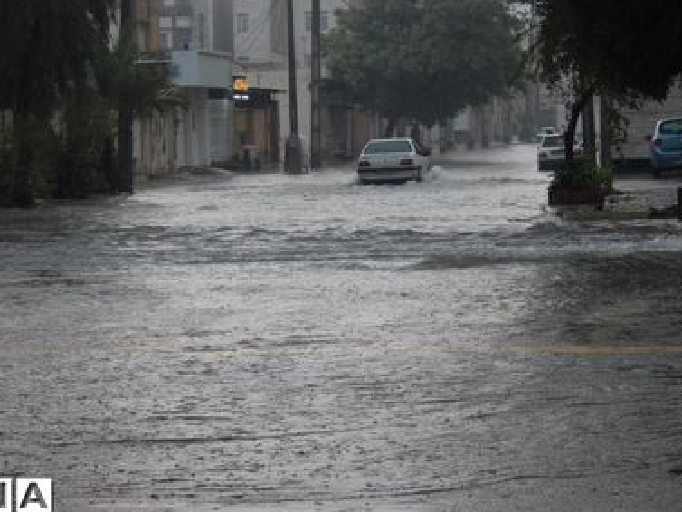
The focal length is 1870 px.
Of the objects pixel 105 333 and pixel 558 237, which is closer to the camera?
pixel 105 333

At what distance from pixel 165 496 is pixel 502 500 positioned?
60.9 inches

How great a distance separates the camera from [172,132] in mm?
75817

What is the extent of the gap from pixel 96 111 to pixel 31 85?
4338mm

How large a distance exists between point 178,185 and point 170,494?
53428 millimetres

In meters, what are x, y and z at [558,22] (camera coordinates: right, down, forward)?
(3.56, -3.82, 30.75)

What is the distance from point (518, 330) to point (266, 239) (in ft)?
45.2

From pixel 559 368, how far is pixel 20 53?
32.4 meters

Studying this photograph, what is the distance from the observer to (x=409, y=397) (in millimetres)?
11655

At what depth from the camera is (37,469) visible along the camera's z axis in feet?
30.5

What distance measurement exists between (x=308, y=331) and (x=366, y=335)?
2.06 ft

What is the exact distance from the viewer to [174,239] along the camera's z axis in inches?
1152

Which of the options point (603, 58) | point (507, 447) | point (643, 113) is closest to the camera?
point (507, 447)

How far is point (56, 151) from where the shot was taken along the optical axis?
1873 inches

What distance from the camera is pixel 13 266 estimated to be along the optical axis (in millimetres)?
24048

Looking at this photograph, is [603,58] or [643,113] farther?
[643,113]

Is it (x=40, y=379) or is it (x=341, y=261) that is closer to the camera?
(x=40, y=379)

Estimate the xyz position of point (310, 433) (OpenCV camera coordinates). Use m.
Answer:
(-0.17, 0.98, 10.33)

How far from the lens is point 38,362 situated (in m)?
13.7

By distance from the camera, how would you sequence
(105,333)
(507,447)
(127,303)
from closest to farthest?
1. (507,447)
2. (105,333)
3. (127,303)

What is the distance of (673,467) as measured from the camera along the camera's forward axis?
29.8ft

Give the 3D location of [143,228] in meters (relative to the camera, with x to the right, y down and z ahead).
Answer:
(-3.45, -0.47, 32.77)

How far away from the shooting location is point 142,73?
5216 centimetres
